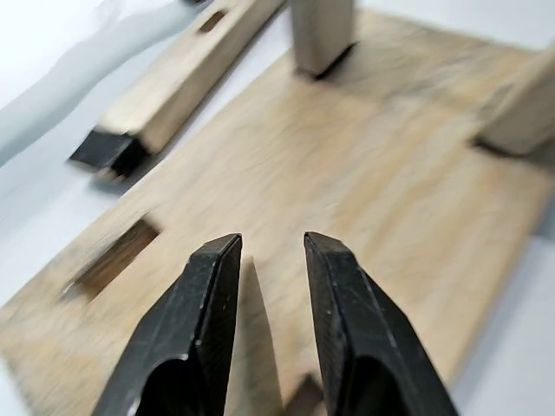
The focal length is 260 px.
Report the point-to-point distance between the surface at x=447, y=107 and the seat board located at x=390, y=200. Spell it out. seven centimetres
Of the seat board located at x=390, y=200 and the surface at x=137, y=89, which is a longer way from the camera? the surface at x=137, y=89
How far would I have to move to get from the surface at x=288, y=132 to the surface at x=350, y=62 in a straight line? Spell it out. seven centimetres
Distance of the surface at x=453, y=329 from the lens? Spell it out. nine centimetres
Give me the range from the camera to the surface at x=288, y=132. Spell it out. fifteen centimetres
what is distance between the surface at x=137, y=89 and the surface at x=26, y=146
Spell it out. eleven centimetres
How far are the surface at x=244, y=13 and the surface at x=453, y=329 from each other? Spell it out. twenty-four centimetres
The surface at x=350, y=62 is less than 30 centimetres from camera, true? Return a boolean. true
